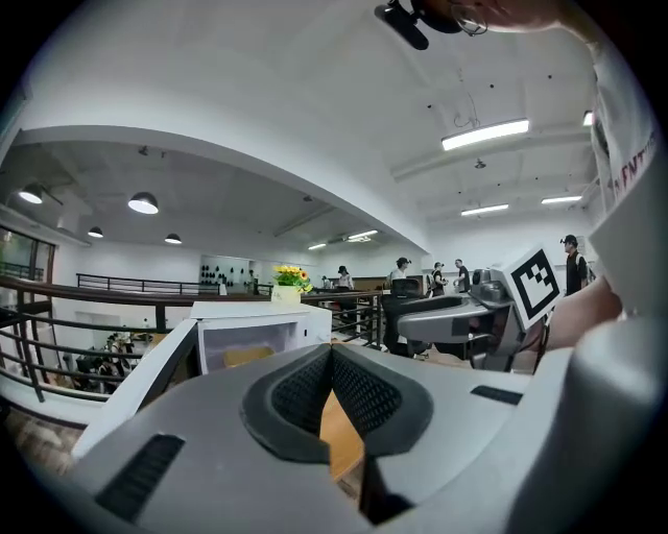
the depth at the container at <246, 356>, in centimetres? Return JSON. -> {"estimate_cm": 44.7}
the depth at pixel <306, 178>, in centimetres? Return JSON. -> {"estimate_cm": 144.3}
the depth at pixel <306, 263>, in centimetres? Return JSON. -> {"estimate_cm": 541.7}
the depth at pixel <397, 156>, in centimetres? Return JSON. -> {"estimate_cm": 258.7}
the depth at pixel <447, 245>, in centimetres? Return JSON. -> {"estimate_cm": 435.1}
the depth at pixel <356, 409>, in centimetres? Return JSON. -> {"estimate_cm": 7.3}
